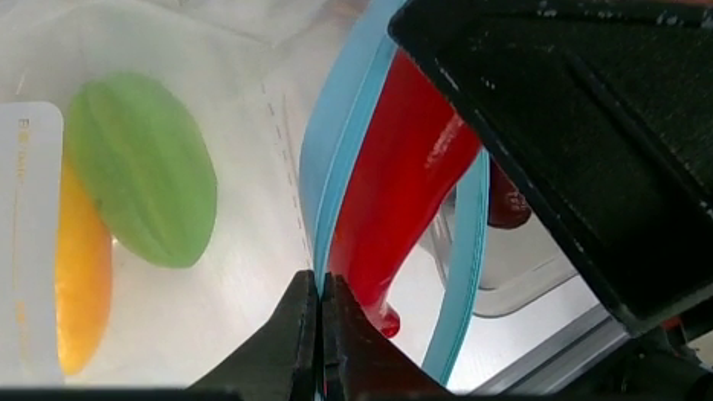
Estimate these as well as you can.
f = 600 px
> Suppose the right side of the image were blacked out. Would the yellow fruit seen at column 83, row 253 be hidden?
No.
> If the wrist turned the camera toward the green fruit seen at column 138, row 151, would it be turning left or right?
Left.
